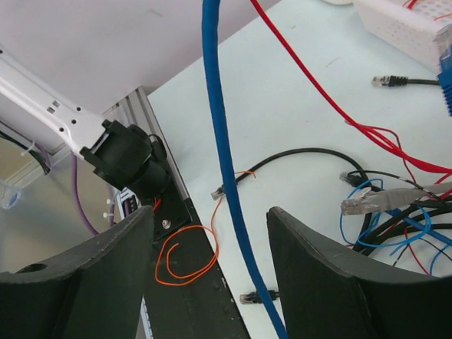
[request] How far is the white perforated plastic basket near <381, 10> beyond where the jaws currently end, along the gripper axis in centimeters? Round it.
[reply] about 30 cm
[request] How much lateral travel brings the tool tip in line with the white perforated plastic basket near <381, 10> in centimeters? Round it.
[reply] right: 21 cm
